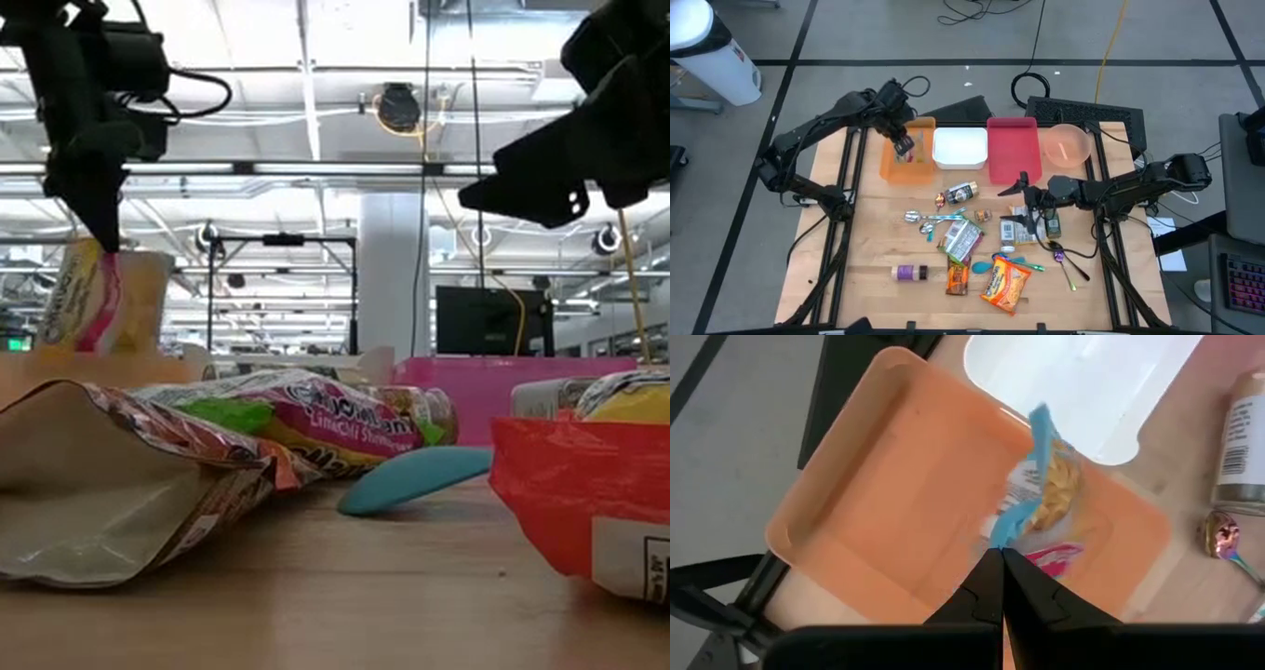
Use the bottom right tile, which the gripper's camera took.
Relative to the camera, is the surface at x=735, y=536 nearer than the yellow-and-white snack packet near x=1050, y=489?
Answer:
no
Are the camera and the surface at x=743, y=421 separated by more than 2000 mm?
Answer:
no
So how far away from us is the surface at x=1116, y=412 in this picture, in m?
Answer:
approx. 0.274 m
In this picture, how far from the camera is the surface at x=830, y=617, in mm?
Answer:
approx. 294 mm
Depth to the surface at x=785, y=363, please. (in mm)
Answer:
approx. 1181 mm
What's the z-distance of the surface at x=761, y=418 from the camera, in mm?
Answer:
approx. 1187 mm
